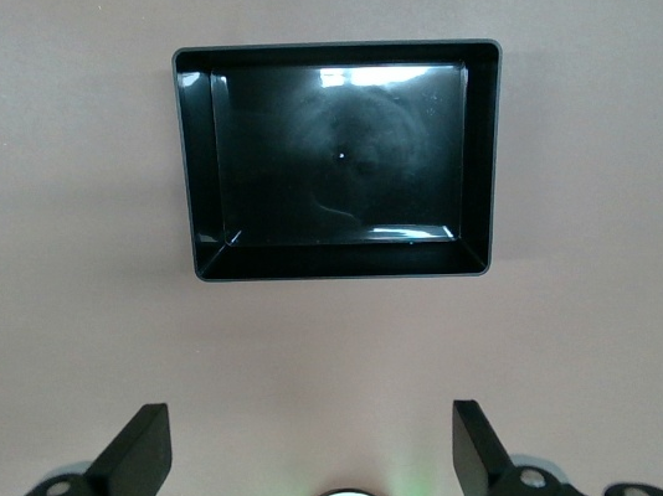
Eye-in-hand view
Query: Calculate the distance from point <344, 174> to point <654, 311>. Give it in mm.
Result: 453 mm
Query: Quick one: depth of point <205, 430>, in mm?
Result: 704 mm
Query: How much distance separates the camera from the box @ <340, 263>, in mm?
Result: 558 mm
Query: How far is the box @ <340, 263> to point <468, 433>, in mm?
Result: 433 mm
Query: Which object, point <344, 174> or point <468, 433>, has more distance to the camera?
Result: point <344, 174>
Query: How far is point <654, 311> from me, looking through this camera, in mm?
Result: 628 mm
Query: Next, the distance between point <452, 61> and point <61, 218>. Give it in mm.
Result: 524 mm
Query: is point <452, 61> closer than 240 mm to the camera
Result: no
